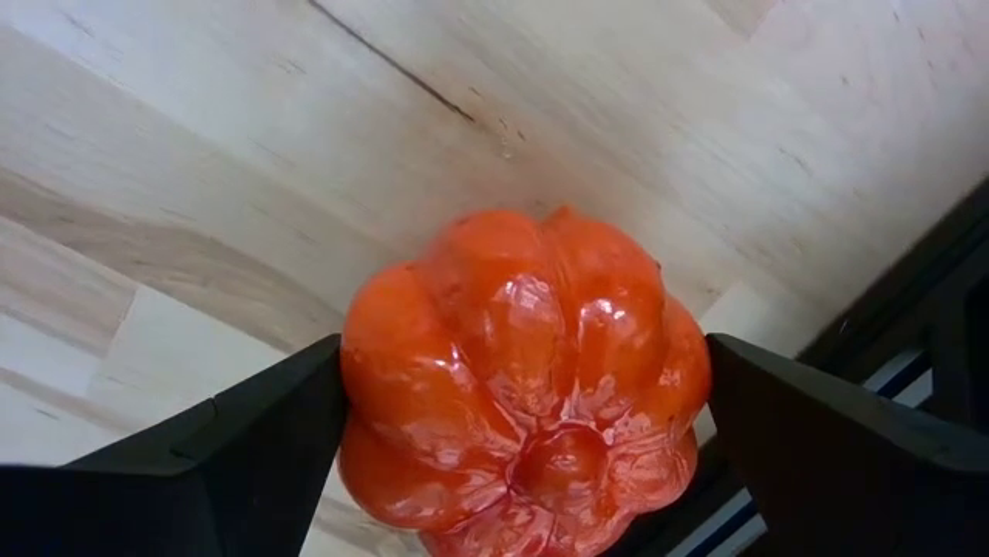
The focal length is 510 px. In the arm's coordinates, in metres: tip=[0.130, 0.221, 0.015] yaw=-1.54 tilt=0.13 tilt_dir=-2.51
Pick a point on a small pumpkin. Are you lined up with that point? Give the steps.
Small pumpkin: pixel (523, 355)
Going straight down, the gripper lands at: (541, 361)
Gap right in the image: about -0.007 m
Gap up in the image: about 0.017 m
Image right, in the arm's axes = (cos(yaw), sin(yaw)) = (cos(-1.54), sin(-1.54)) = (0.031, -1.000)
Image up, in the arm's axes = (-sin(yaw), cos(yaw)) = (1.000, 0.031)
Move = gap right * image right + gap up * image up = -0.007 * (0.031, -1.000) + 0.017 * (1.000, 0.031) = (0.017, 0.008) m
Goal = tip + move = (0.130, 0.221) + (0.017, 0.008) = (0.147, 0.229) m
Length of the move = sqrt(0.017^2 + 0.008^2) = 0.019 m
Lined up (within 0.02 m)? 0.019 < 0.02, so yes
